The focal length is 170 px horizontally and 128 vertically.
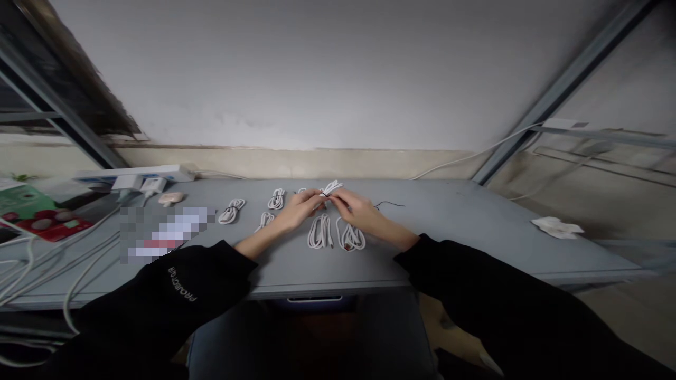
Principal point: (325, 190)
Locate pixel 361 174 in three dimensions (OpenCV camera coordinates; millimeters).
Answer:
(123, -71, 562)

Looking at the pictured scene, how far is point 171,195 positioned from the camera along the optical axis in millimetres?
407

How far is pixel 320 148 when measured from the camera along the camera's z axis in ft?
1.612

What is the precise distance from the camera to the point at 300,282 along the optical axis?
24.3 centimetres

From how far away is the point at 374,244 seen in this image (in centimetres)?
31.4

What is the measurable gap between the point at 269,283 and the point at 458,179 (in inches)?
27.51

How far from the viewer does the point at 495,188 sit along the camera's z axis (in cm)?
59.7

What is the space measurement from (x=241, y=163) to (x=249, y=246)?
14.76 inches

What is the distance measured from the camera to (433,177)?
0.589 metres

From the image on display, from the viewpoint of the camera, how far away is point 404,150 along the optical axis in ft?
1.676

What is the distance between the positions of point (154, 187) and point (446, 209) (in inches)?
29.87

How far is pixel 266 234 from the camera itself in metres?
0.242

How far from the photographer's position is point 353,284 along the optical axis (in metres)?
0.234

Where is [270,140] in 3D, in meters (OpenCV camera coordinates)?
(-0.153, -0.186, 0.472)

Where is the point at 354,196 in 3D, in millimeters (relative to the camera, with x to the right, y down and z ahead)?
(48, 12, 268)

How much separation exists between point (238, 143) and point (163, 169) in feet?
0.715
